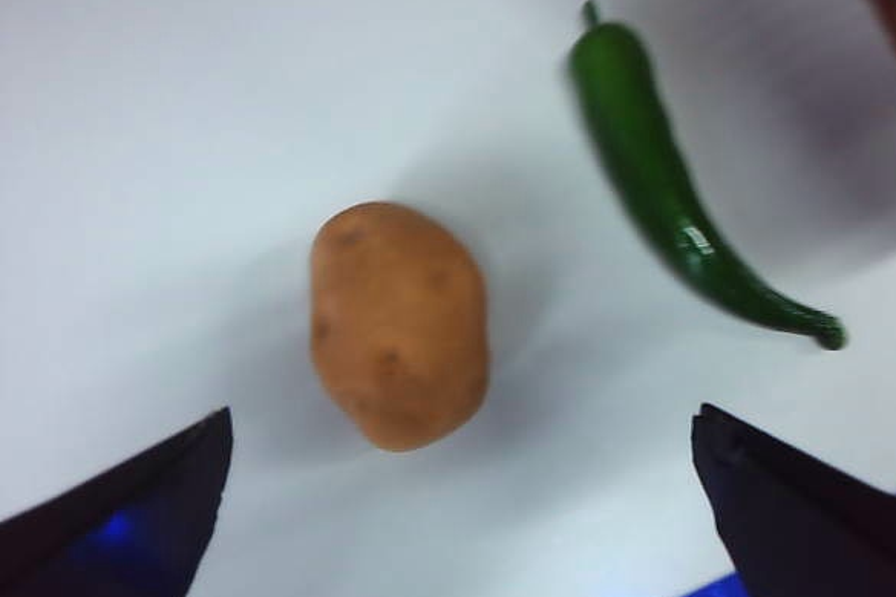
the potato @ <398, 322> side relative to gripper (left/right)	left
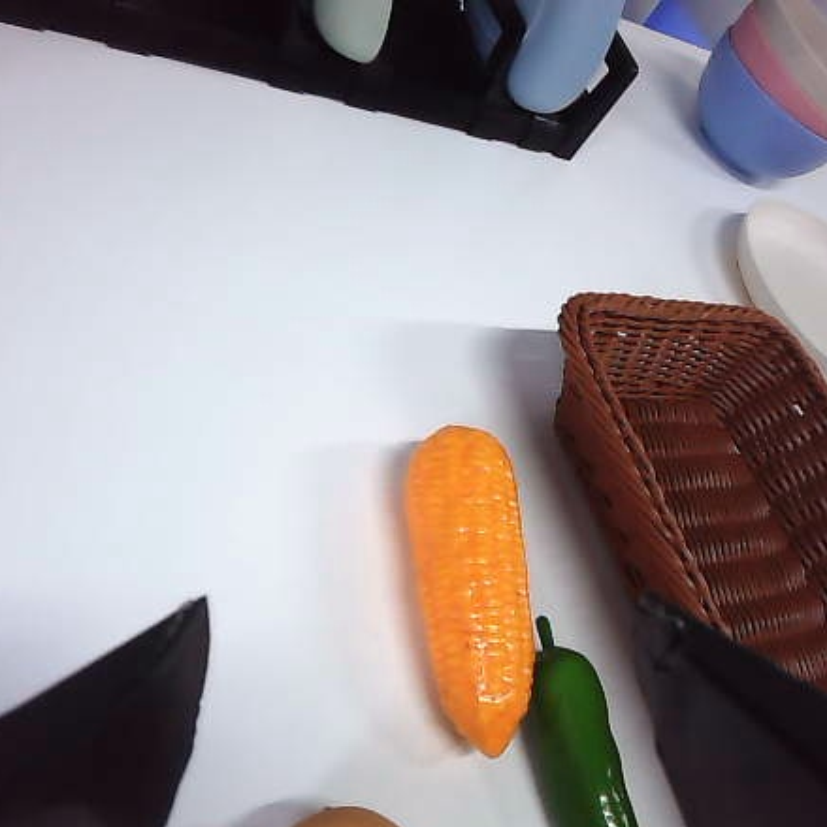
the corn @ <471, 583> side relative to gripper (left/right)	right
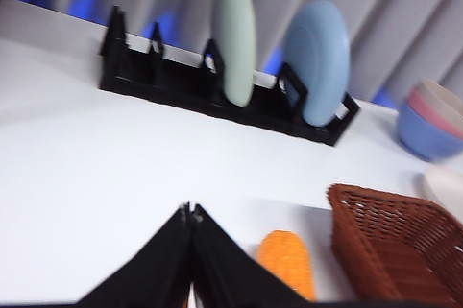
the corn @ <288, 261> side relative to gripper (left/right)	right
